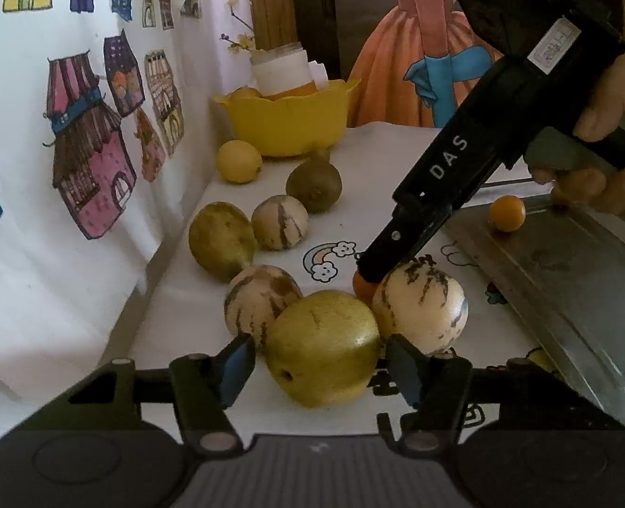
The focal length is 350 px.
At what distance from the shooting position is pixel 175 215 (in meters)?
0.30

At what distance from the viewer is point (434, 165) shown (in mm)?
134

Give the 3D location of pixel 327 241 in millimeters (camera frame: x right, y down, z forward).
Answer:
(13, -10, 300)

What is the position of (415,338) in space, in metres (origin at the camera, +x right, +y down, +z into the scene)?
(0.050, 0.041, 0.161)

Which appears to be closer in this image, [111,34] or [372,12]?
[111,34]

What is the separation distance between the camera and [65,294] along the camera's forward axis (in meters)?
0.14

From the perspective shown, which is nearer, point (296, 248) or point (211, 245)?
point (211, 245)

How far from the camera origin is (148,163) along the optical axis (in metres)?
0.24

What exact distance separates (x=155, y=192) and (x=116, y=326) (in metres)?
0.11

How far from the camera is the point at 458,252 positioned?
0.880 feet

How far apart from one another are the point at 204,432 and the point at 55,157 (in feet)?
0.53

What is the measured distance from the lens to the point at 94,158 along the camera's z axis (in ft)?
0.58

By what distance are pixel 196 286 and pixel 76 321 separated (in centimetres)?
12.0

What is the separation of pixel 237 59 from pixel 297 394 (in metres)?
0.54

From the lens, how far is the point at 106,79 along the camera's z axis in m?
0.18

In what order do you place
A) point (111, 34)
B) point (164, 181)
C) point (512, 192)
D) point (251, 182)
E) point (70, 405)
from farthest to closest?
point (251, 182), point (512, 192), point (164, 181), point (111, 34), point (70, 405)

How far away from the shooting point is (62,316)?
0.434 ft

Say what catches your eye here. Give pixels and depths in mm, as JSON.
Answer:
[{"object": "striped cream melon-like fruit", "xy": [420, 304], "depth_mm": 163}, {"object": "grey metal tray", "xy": [598, 297], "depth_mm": 200}, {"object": "yellow plastic bowl", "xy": [289, 124], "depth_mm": 432}, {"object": "large yellow-green pear-shaped fruit", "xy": [324, 349], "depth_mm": 139}]
